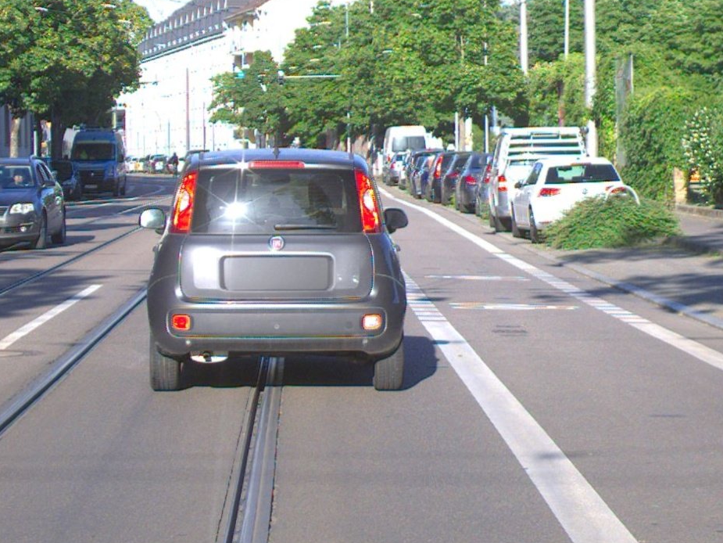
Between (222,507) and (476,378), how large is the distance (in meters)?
6.63

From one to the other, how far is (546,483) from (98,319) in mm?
12026

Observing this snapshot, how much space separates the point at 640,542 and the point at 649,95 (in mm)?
50822

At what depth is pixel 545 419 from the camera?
49.9 ft

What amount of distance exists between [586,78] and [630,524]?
221ft

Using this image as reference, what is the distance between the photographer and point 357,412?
15.5 m

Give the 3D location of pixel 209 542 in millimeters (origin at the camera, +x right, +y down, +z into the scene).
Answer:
(-596, 1050, 10498)

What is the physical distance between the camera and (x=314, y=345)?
1585 cm

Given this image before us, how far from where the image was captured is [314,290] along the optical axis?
1617cm

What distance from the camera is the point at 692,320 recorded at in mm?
24909

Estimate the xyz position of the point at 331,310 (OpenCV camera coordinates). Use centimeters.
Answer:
(-17, 23, 1588)

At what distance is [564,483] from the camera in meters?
12.3

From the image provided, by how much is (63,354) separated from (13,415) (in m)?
4.66

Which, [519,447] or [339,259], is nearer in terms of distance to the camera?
[519,447]

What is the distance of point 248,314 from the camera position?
15878 mm

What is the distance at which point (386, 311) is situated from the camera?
52.5ft

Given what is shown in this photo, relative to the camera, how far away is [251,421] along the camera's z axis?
14992 mm

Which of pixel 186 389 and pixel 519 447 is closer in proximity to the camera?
pixel 519 447

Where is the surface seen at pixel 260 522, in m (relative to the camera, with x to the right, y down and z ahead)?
(-0.42, 1.05, 11.30)

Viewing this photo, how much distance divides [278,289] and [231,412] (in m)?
0.97
